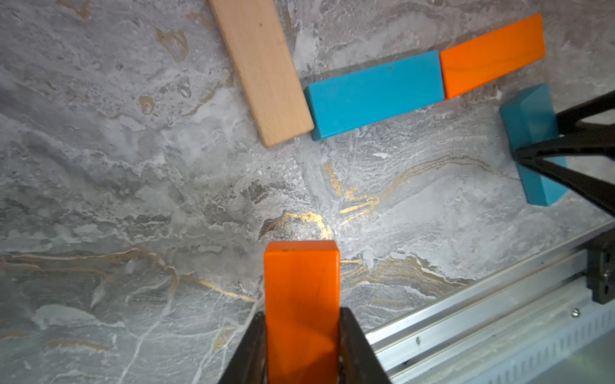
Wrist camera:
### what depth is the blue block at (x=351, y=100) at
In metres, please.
0.150 metres

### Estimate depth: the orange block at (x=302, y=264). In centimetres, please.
8.0 centimetres

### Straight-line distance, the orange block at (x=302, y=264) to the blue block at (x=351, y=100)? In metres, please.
0.116 metres

